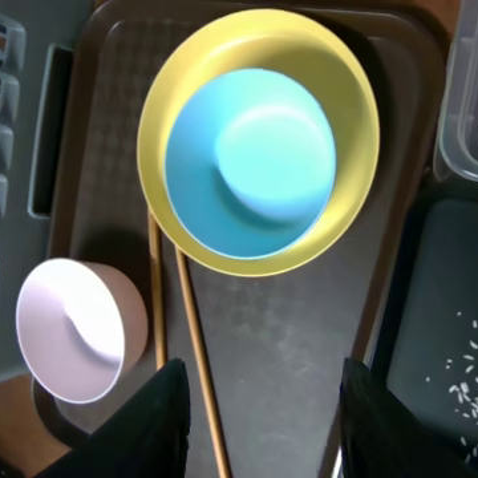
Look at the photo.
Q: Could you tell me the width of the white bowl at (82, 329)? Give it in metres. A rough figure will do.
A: ~0.12 metres
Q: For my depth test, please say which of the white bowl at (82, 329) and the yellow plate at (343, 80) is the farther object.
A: the white bowl
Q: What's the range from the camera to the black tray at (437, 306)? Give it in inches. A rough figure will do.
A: ~11 inches
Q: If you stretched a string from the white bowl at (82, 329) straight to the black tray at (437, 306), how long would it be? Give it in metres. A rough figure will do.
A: ~0.31 metres
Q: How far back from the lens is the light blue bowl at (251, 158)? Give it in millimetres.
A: ~320 millimetres
